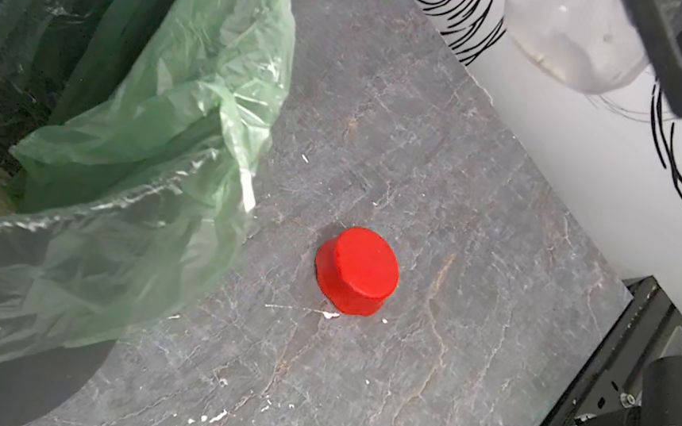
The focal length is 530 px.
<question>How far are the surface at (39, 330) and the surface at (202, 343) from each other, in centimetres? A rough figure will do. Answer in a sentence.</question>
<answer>The estimated distance from the surface at (202, 343) to the surface at (39, 330) is 23 centimetres.</answer>
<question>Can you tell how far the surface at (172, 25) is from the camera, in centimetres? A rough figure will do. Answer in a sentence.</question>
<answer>Looking through the camera, the surface at (172, 25) is about 21 centimetres away.</answer>
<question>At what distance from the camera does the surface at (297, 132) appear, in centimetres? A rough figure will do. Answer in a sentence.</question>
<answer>The estimated depth of the surface at (297, 132) from the camera is 53 centimetres.</answer>
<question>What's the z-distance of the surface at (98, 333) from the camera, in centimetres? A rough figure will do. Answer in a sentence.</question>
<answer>From the viewpoint of this photo, the surface at (98, 333) is 17 centimetres away.</answer>
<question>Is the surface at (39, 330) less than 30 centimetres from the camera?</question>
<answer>yes</answer>
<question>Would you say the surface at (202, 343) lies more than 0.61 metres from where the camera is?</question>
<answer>no</answer>
